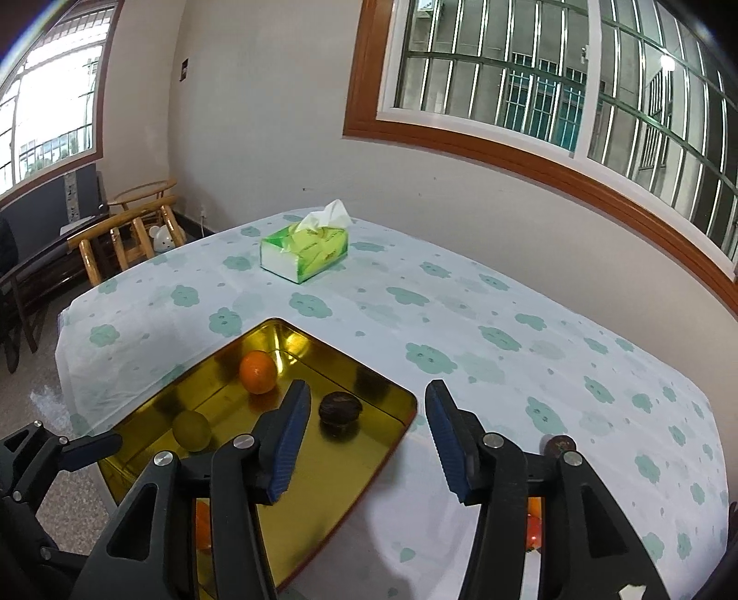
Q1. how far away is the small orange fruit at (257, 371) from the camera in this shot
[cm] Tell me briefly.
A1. The estimated depth of the small orange fruit at (257, 371) from the camera is 24.5 cm.

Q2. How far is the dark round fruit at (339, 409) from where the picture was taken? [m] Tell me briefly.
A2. The dark round fruit at (339, 409) is at a depth of 0.234 m.

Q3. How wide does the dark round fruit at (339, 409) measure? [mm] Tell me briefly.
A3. For the dark round fruit at (339, 409), the width is 35 mm.

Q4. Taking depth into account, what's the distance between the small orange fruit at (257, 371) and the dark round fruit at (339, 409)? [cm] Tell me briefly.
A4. Straight-line distance, the small orange fruit at (257, 371) to the dark round fruit at (339, 409): 8.3 cm.

